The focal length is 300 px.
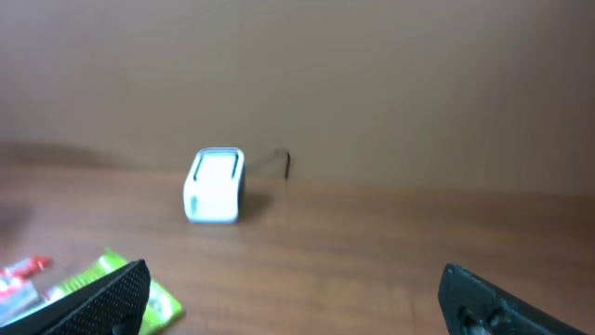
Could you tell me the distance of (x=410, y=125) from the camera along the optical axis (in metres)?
0.570

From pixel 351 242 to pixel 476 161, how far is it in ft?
1.046

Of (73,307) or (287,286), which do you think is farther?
(287,286)

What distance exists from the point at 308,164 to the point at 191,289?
13.89 inches

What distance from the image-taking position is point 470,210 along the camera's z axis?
52.0cm

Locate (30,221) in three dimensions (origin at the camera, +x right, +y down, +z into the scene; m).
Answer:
(-0.454, 0.095, 0.513)

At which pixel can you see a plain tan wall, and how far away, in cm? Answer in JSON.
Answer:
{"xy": [390, 64], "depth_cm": 53.6}

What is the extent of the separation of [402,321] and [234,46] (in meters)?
0.522

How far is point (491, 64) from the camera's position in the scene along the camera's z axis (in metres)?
0.506

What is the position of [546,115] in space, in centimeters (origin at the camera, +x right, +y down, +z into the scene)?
(43.9, -8.8, 52.1)

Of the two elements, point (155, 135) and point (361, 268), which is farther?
point (155, 135)

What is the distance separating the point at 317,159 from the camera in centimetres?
63.2

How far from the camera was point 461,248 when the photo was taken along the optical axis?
0.426 metres

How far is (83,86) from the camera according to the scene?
0.666 m

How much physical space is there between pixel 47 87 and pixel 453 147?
88.7 cm

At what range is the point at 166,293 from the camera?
34.2 cm

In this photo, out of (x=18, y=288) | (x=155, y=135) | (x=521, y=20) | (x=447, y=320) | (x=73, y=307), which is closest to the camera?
(x=73, y=307)

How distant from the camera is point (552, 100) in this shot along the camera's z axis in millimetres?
511
